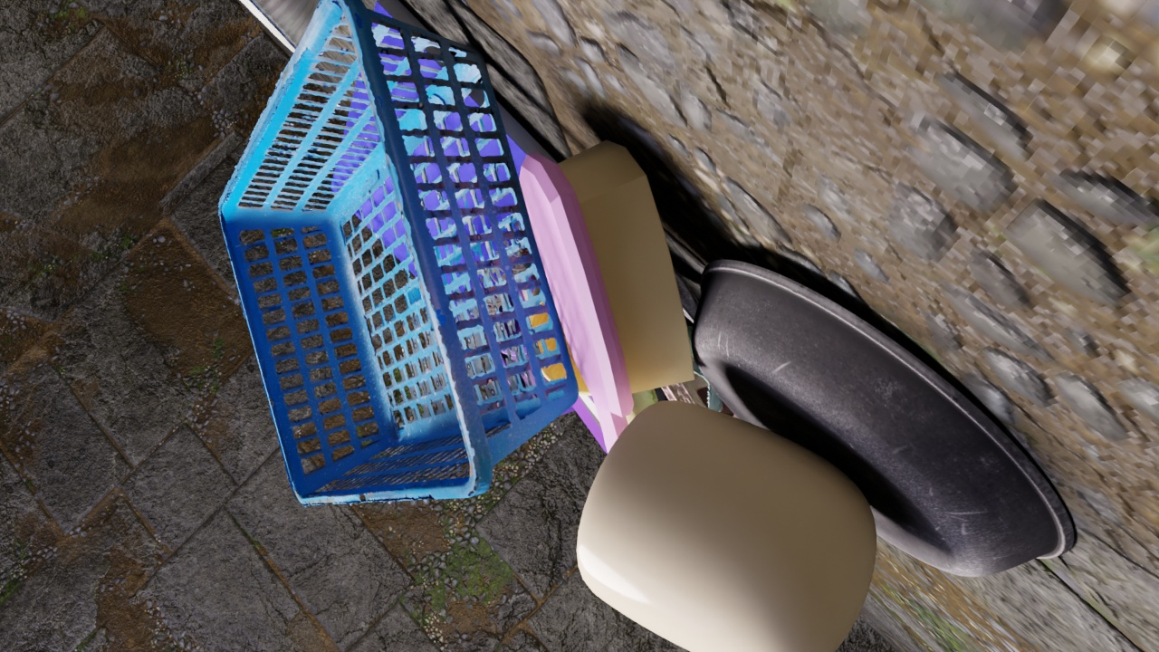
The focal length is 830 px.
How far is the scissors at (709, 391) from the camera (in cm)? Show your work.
Edge pixels: (689, 326), (721, 411)
True span parallel to the image plane ≈ 5.7 cm
Span in pixels = √((721 - 689)² + (411 - 326)²) = 91 px
Distance from the camera = focal length × true span / span in pixels = 830 × 5.7 / 91 = 52.0 cm
